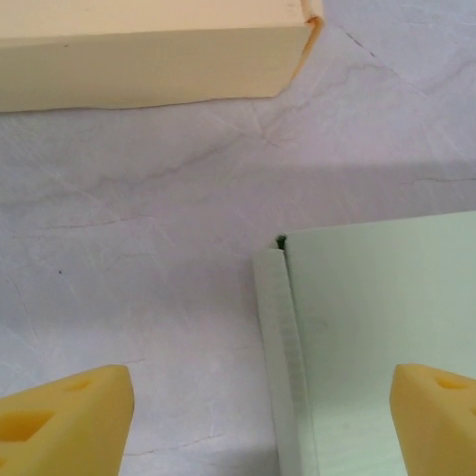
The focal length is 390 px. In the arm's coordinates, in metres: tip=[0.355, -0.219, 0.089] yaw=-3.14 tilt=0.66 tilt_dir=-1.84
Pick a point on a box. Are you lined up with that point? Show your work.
Box: pixel (22, 53)
Where the gripper would land if lowered straight down: (226, 353)
Error right in the picture ≈ -0.072 m
Error up in the picture ≈ 0.100 m
Picture right, in the arm's axes = (cos(yaw), sin(yaw)) = (cos(-3.14), sin(-3.14)) = (-1.000, -0.002)
Picture up, in the arm's axes = (-sin(yaw), cos(yaw)) = (0.002, -1.000)
Move = error right × picture right + error up × picture up = -0.072 × (-1.000, -0.002) + 0.100 × (0.002, -1.000) = (0.072, -0.100) m
Target = tip + move = (0.355, -0.219) + (0.072, -0.100) = (0.427, -0.319) m
Distance to move = √(0.072² + (-0.100)²) = 0.123 m
Lined up (within 0.02 m)? 0.123 ≥ 0.02, so no
